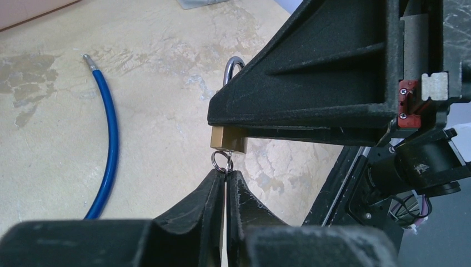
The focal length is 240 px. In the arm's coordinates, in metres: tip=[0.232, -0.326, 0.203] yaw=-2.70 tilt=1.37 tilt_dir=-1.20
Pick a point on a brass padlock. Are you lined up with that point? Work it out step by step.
Brass padlock: at (228, 136)
Going straight down, the gripper lands at: (226, 174)
Gap right in the picture ≈ -0.007 m
Gap up in the picture ≈ 0.010 m
Picture right, in the arm's axes = (cos(yaw), sin(yaw)) = (cos(-2.70), sin(-2.70)) = (-0.904, -0.427)
Picture up, in the arm's axes = (-sin(yaw), cos(yaw)) = (0.427, -0.904)
Move = gap right · picture right + gap up · picture up = -0.007 · (-0.904, -0.427) + 0.010 · (0.427, -0.904) = (0.011, -0.006) m
New position = tip + move = (0.232, -0.326) + (0.011, -0.006) = (0.243, -0.332) m
Length of the move = √(0.011² + (-0.006)²) = 0.013 m
Lined up (within 0.02 m)? 0.013 < 0.02, so yes
